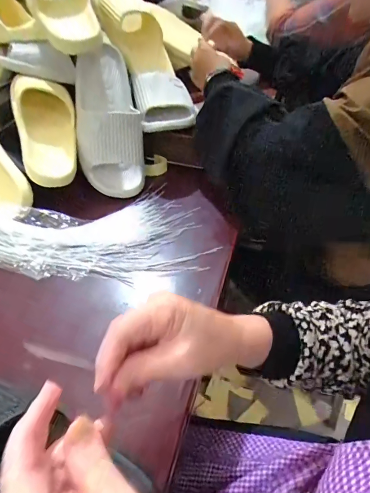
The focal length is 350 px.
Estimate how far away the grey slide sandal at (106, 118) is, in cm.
61.2
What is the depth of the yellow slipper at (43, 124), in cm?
58.6
